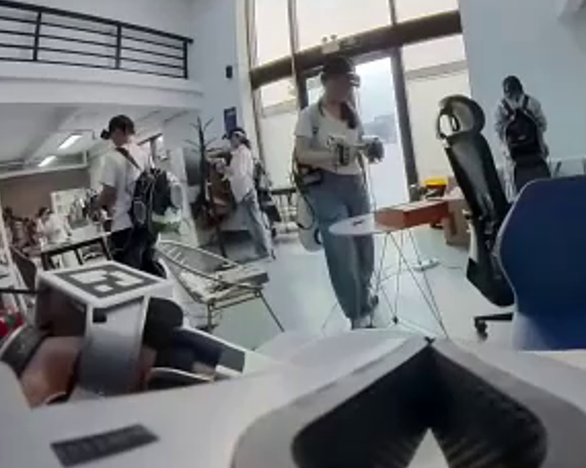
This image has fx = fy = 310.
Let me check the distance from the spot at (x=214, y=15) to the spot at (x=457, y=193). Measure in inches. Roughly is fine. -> 188in
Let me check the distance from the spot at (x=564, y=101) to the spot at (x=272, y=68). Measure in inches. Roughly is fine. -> 159in
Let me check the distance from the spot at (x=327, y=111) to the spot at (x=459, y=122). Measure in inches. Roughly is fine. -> 35in
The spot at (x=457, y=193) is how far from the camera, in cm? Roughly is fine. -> 268cm
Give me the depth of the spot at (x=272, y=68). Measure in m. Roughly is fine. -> 4.48m
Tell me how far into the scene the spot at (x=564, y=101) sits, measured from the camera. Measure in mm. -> 2061mm
